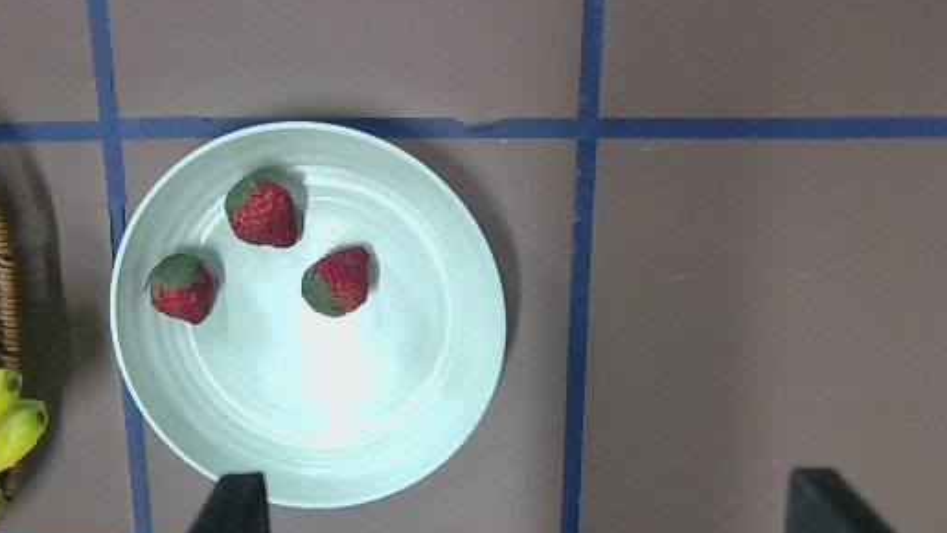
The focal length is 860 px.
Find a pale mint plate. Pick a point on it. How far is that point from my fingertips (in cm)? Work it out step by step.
Where the fingertips would meet: pixel (525, 489), depth: about 15.9 cm
Pale mint plate: pixel (412, 432), depth: about 45.3 cm
Ahead = object depth - fingertip depth = 45.3 - 15.9 = 29.4 cm
Right of the fingertips: about -3.8 cm
Down from the fingertips: about 4.2 cm
Total distance = sqrt(ahead^2 + right^2 + down^2) = sqrt(29.4^2 + (-3.8)^2 + 4.2^2) = 29.9 cm
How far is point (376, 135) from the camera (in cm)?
42.8
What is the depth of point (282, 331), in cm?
45.1
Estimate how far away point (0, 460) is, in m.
0.406
